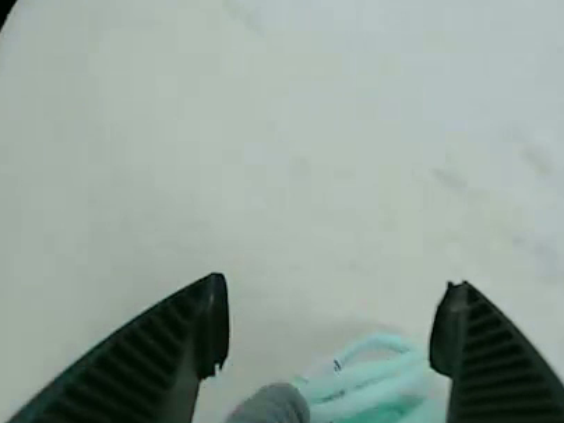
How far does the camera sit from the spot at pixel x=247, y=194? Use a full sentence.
Seen from the camera, the spot at pixel x=247, y=194 lies at a depth of 12 inches.
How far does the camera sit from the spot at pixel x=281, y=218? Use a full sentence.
Seen from the camera, the spot at pixel x=281, y=218 lies at a depth of 12 inches.
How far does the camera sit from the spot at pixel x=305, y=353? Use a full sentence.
Seen from the camera, the spot at pixel x=305, y=353 lies at a depth of 11 inches.
